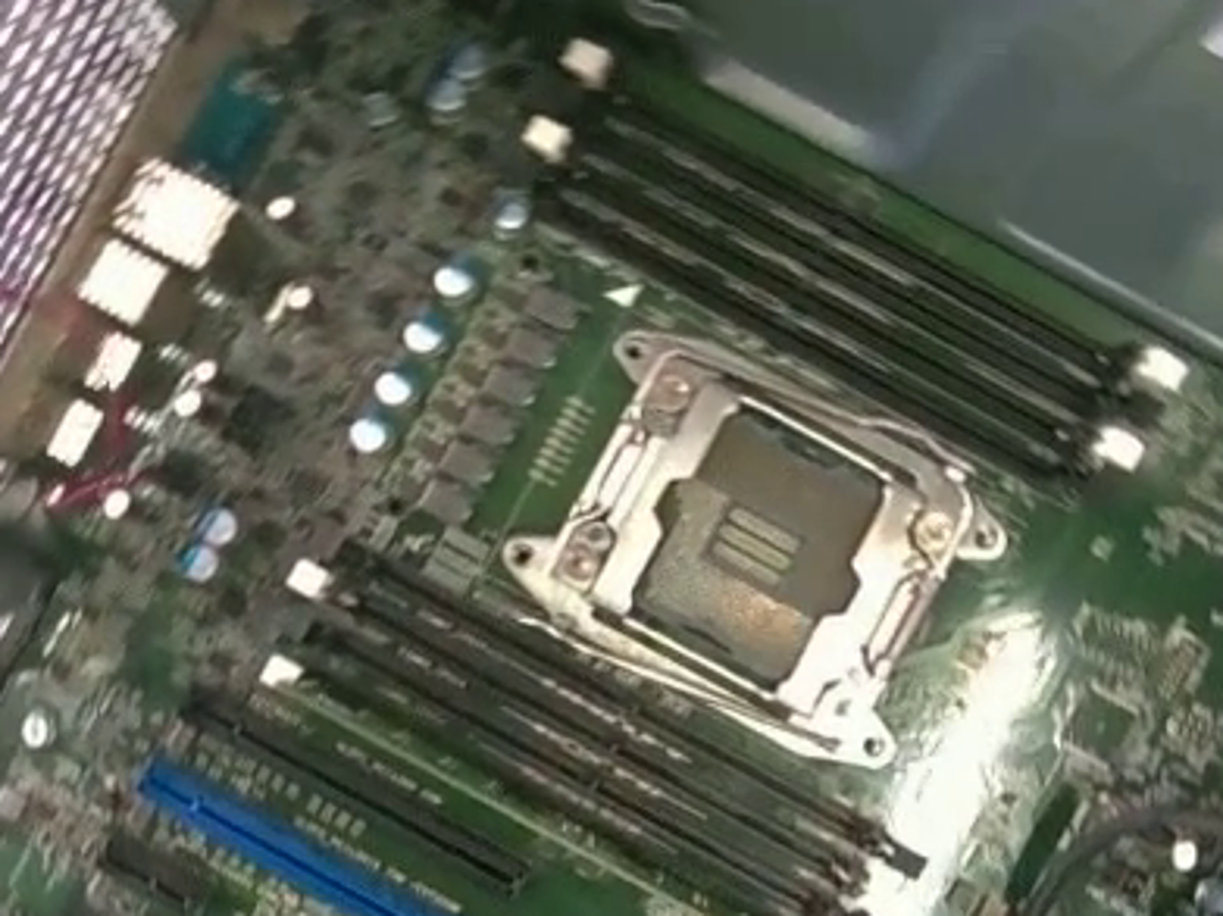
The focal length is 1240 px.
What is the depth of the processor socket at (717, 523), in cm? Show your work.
True span: about 8.5 cm
Edge pixels: (597, 465), (918, 621)
Apparent span = sqrt((918 - 597)^2 + (621 - 465)^2) = 357 px
Depth = focal length * true span / apparent span = 1240 * 8.5 / 357 = 29.5 cm
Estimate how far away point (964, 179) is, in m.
0.28
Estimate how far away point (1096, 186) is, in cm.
25.3
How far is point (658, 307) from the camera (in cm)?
29.9
